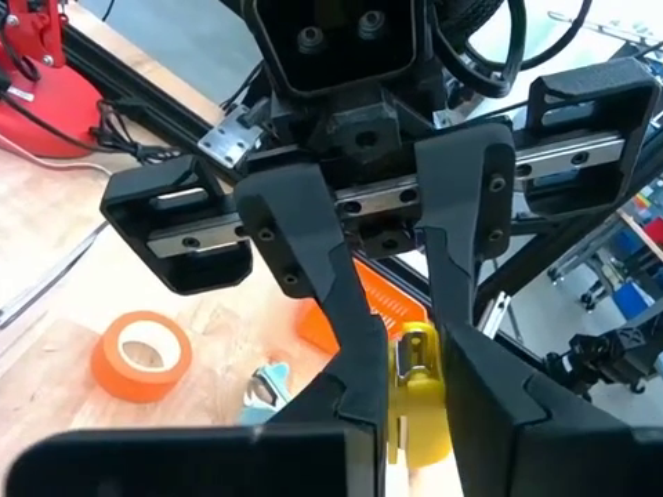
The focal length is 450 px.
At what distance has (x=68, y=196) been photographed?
1.344 ft

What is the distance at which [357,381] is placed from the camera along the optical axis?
0.233ft

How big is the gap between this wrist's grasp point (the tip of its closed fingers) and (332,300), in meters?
0.027

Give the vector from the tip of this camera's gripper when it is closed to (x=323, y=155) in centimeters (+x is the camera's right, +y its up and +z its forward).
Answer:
(-2.2, 5.2, 4.7)

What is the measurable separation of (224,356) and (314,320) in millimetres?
100

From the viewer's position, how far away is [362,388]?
0.224 feet

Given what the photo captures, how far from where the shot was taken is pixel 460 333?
9.1cm

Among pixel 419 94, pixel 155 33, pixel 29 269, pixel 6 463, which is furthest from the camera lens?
pixel 155 33

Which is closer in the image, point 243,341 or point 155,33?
point 243,341

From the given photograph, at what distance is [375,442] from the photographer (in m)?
0.060

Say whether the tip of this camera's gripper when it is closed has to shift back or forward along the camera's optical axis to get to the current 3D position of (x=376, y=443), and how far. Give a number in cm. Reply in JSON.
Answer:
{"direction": "back", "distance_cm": 4.6}

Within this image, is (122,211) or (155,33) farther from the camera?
(155,33)

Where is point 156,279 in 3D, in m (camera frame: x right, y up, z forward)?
(-0.151, -0.027, 0.404)

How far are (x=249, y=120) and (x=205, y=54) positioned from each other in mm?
2265

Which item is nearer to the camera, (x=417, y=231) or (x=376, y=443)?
(x=376, y=443)

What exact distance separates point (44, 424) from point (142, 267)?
0.155 m

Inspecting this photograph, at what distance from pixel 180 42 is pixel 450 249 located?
284.0 centimetres

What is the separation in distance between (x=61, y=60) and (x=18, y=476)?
489 millimetres

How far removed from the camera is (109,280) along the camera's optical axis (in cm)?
37.6

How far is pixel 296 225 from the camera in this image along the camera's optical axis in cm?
13.9

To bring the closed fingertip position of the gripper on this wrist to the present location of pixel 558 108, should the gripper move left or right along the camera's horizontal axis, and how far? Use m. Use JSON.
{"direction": "right", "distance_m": 0.057}

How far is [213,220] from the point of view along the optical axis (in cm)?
17.0

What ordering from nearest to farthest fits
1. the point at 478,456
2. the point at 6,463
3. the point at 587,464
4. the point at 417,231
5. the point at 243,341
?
the point at 587,464 < the point at 478,456 < the point at 417,231 < the point at 6,463 < the point at 243,341

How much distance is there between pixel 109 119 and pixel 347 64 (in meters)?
0.398

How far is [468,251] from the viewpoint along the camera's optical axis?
124mm

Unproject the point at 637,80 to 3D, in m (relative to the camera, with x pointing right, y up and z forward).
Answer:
(0.093, 0.051, 0.128)

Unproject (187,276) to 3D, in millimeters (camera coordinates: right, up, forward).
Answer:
(-58, -12, 187)
